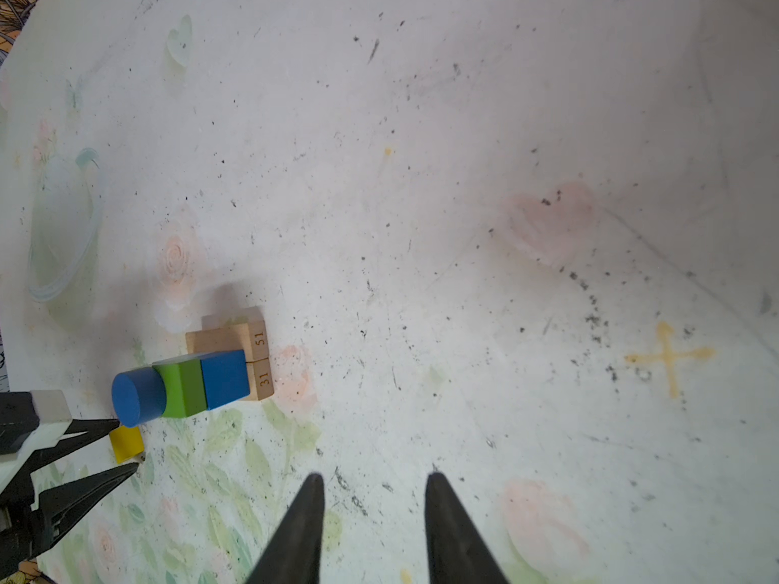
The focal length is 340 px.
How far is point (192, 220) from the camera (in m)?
0.273
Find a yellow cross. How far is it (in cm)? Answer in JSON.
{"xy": [664, 330], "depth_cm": 12.9}
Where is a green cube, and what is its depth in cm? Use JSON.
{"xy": [179, 370], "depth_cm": 19.5}
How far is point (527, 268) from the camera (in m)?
0.152
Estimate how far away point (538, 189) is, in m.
0.147
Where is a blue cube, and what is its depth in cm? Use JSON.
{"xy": [223, 366], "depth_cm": 21.8}
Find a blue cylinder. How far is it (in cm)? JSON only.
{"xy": [139, 395], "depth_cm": 19.0}
